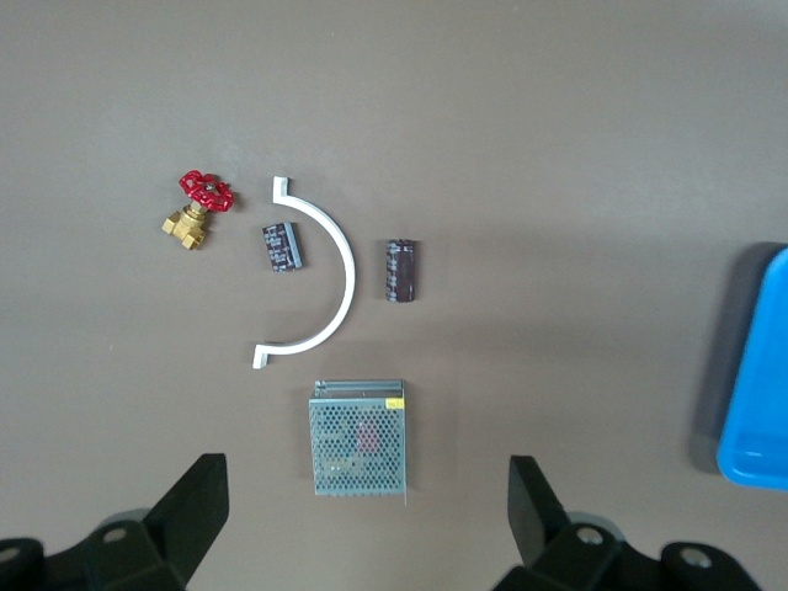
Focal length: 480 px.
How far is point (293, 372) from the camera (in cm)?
52.3
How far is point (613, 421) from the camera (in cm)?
53.1
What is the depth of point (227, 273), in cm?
50.3
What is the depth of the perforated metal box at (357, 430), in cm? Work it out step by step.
Physical size ≈ 12.4 cm
Edge pixels: (357, 381), (357, 495)
Size in pixels = 495 − 381 = 114 px
Distance from the camera = focal length × physical size / size in pixels = 480 × 12.4 / 114 = 52.2 cm
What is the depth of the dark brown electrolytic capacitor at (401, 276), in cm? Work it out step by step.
Physical size ≈ 6.2 cm
Edge pixels: (401, 239), (401, 302)
Size in pixels = 302 − 239 = 63 px
Distance from the camera = focal length × physical size / size in pixels = 480 × 6.2 / 63 = 47.2 cm
